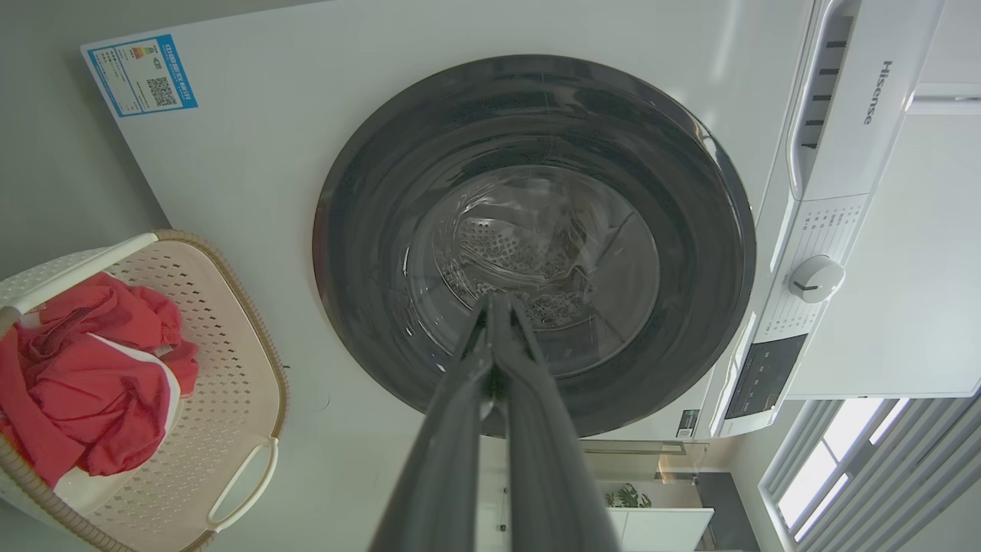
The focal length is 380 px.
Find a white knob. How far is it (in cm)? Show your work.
Location: (814, 277)
Opposite edges: (801, 299), (830, 258)
Size in the image = √((830 - 801)² + (299 - 258)²) = 50 px
Real size ≈ 5.5 cm
Distance = focal length × real size / size in the image = 380 × 5.5 / 50 = 41.8 cm
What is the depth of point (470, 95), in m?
0.34
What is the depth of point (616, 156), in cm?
35.9
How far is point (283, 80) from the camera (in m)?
0.37
